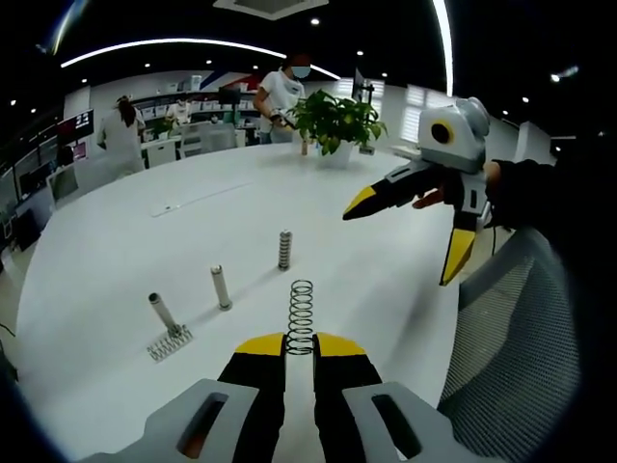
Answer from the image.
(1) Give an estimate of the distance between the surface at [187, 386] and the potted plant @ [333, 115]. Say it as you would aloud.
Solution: eighty-three centimetres
